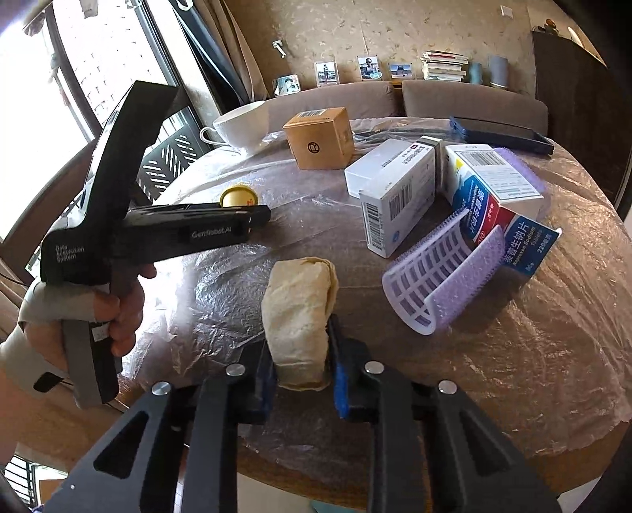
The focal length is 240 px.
Input: How far is the spot at pixel <464, 239> from me, looking through this camera?
a: 69 millimeters
b: 143 millimeters
Output: b: 143 millimeters
Input: The spot at pixel <399, 366> from the spot at pixel <464, 239>, distance?
a: 38 millimeters
b: 62 millimeters
c: 100 millimeters
Output: c: 100 millimeters
Input: Tell me: the spot at pixel <211, 253> or the spot at pixel <478, 332>, which is nearer the camera?
a: the spot at pixel <211, 253>
b: the spot at pixel <478, 332>
Output: b: the spot at pixel <478, 332>
Input: I want to know how far the spot at pixel <462, 253> is from the camera.
a: 35 millimeters
b: 85 millimeters
c: 133 millimeters
d: 54 millimeters
Output: c: 133 millimeters
Input: From where this photo was taken, how far away is the spot at pixel <317, 152>?
a: 948 millimeters
b: 468 millimeters
c: 231 millimeters
Output: c: 231 millimeters
